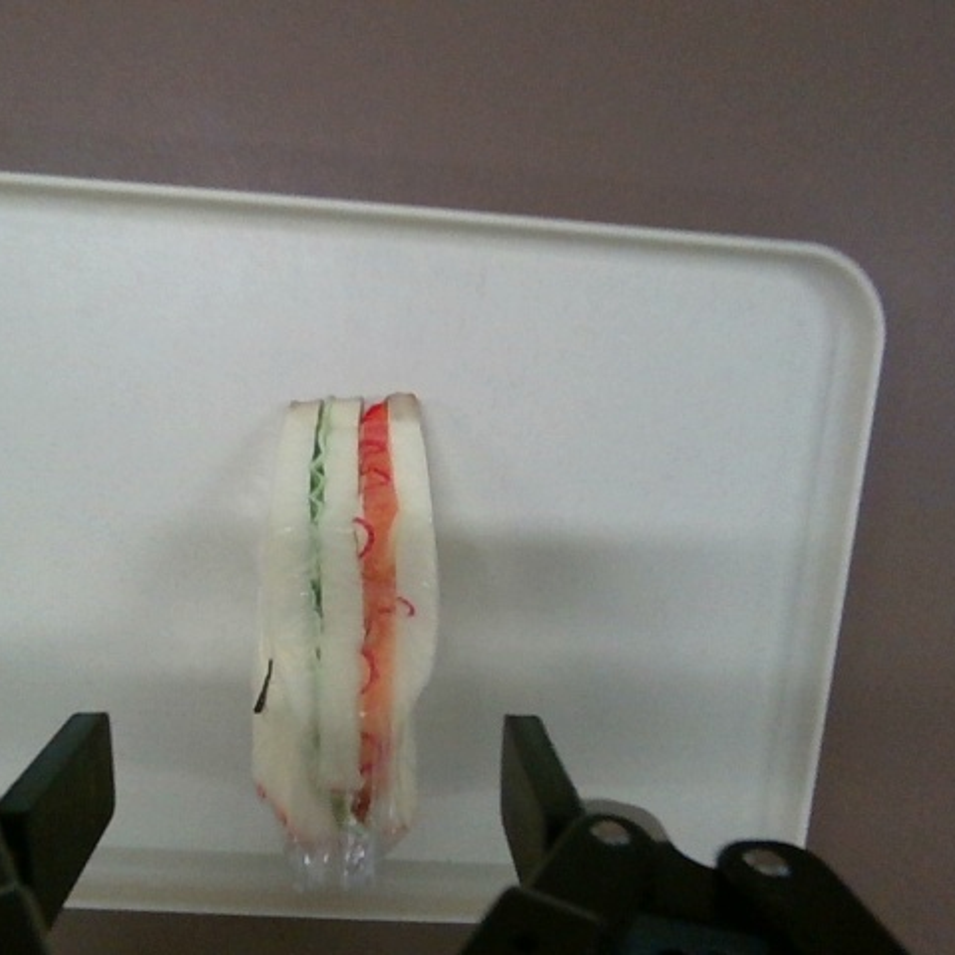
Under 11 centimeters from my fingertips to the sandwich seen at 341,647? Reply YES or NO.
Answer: YES
